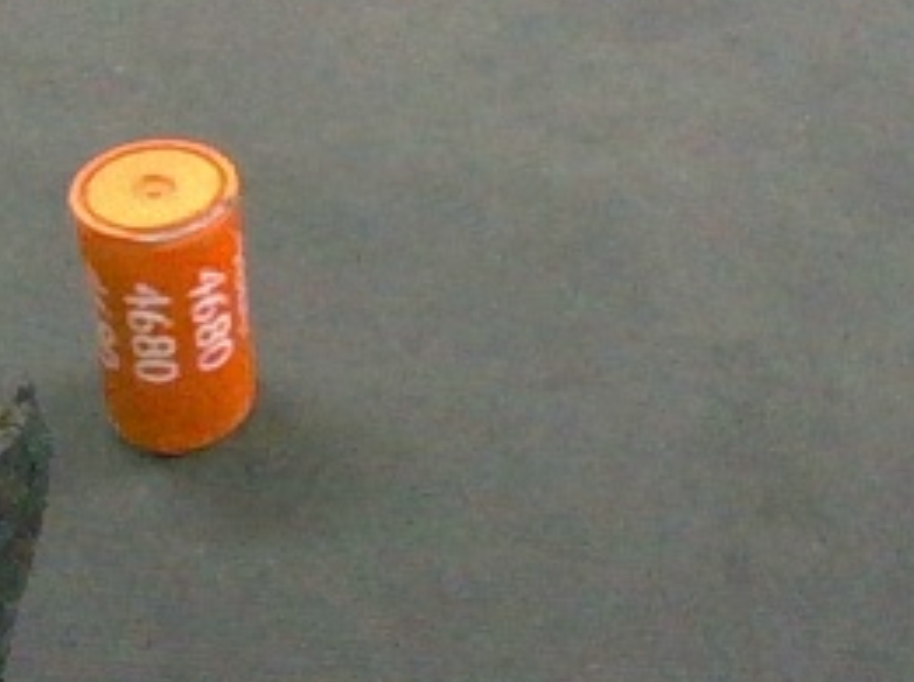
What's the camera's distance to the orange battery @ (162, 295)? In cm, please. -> 38 centimeters.
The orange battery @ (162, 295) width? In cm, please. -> 4 centimeters.
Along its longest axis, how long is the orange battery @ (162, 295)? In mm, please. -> 90 millimeters.
